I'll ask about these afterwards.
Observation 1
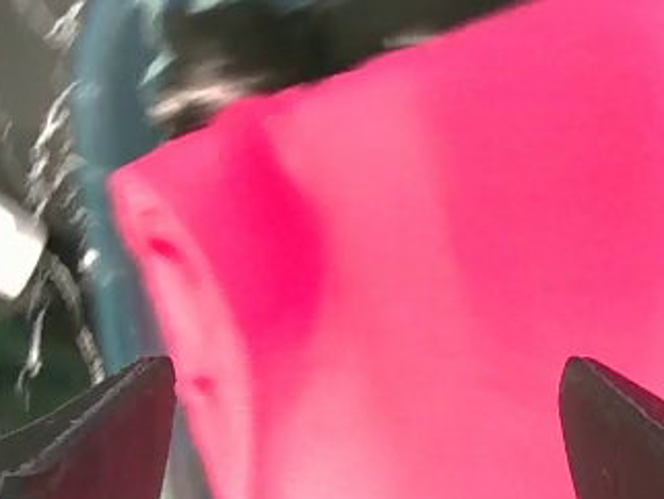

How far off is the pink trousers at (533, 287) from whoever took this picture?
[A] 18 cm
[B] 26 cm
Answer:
B
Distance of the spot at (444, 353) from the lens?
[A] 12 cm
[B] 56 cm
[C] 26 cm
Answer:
C
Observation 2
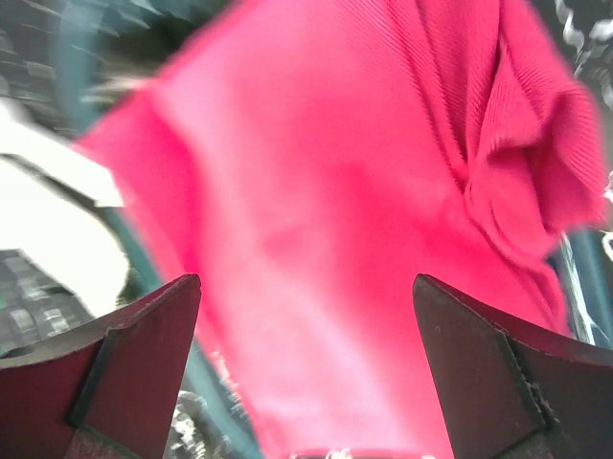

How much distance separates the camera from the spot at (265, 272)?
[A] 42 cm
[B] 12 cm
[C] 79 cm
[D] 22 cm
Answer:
D
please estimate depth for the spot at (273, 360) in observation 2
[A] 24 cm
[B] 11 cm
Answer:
A
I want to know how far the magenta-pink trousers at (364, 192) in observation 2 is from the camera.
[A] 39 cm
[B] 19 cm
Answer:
B
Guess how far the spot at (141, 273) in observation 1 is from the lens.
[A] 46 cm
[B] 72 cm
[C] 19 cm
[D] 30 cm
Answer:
D
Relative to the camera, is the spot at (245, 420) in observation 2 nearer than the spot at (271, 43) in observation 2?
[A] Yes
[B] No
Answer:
B
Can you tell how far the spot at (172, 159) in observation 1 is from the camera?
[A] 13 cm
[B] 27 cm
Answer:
B
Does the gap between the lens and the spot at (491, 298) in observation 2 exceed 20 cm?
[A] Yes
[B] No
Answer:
B
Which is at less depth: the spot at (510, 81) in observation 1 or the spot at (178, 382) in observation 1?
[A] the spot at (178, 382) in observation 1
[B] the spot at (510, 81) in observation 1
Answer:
B
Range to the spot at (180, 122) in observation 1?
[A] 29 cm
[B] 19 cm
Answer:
A
